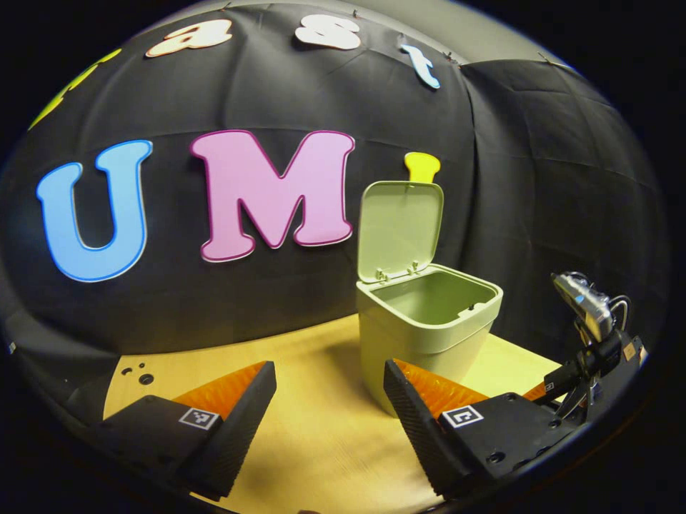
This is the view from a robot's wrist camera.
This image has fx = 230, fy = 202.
<question>How much distance separates the camera from the point at 370,424?
(A) 8 inches (B) 13 inches</question>
<answer>(B)</answer>
<question>Please estimate how far the point at 281,315 lies from the point at 179,252.
(A) 7 inches (B) 13 inches (C) 4 inches</question>
<answer>(B)</answer>
<question>Answer this for the image: the point at 427,111 closer to the camera than the point at 219,106?
(A) No (B) Yes</question>
<answer>(A)</answer>
<question>If you measured from the camera, how much farther would the point at 281,315 be than the point at 179,252?
(A) 5 inches (B) 8 inches (C) 3 inches</question>
<answer>(B)</answer>
<question>distance camera the point at 193,258
(A) 33 inches (B) 16 inches (C) 11 inches (D) 23 inches</question>
<answer>(B)</answer>
